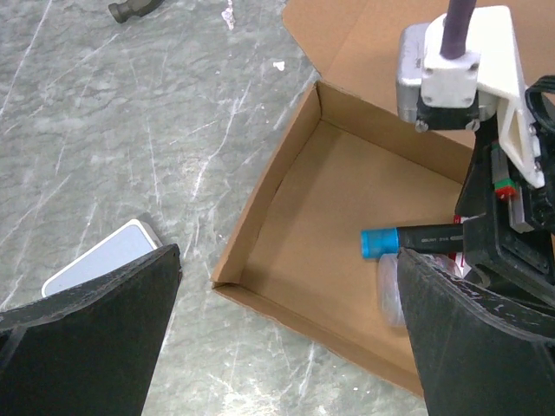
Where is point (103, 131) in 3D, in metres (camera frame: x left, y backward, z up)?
(0.172, -0.382, 0.076)

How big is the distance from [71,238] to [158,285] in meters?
0.280

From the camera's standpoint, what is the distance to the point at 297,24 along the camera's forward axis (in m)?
0.303

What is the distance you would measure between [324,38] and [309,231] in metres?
0.169

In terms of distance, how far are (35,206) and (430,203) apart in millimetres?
377

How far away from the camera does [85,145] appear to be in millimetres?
381

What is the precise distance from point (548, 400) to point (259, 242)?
299 millimetres

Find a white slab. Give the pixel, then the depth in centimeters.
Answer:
[101,256], 33.5 centimeters

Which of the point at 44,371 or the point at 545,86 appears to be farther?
the point at 545,86

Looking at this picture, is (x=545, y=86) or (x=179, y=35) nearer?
(x=545, y=86)

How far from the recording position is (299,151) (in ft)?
1.165

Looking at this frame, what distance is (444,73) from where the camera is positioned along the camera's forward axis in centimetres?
14.1

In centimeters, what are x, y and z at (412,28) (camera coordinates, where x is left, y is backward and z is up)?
(-6.0, -16.1, 7.9)

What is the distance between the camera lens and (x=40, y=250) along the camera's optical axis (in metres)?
0.365

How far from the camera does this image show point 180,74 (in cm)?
38.7

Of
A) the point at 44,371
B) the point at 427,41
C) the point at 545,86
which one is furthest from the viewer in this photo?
the point at 545,86

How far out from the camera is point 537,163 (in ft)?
0.514

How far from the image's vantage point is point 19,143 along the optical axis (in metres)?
0.387
